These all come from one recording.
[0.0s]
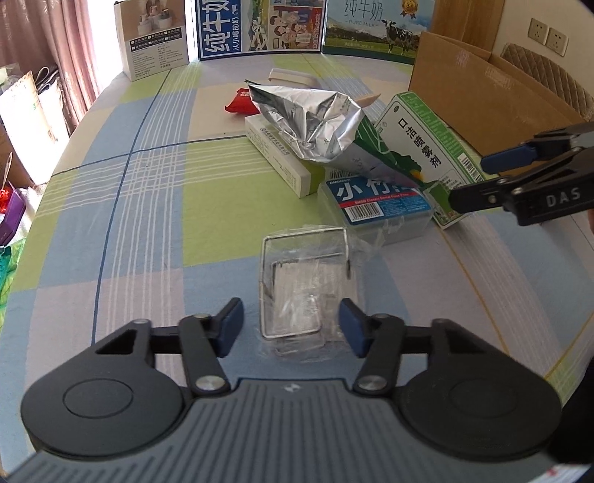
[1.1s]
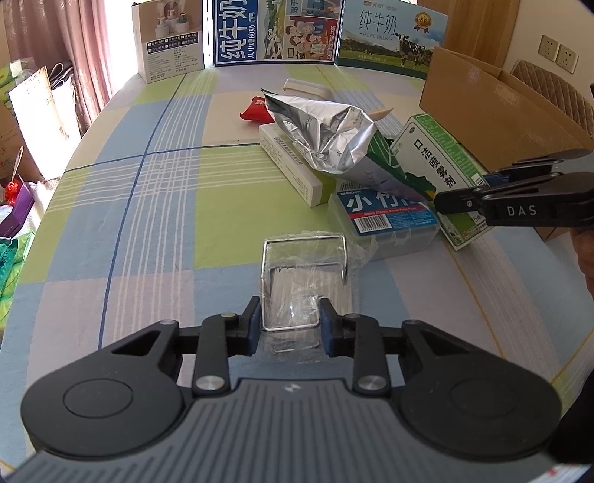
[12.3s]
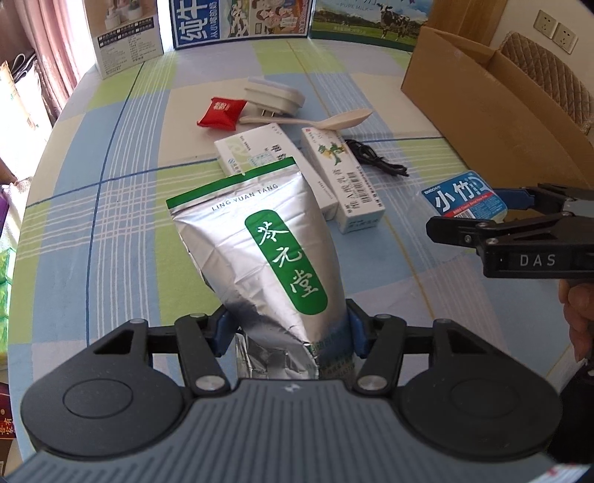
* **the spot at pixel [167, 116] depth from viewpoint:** 314 millimetres
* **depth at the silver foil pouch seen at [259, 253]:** 125 millimetres
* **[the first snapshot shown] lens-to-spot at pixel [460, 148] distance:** 192 millimetres
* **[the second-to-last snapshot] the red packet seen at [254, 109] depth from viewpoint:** 329 millimetres
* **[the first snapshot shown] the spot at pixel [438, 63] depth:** 332 millimetres
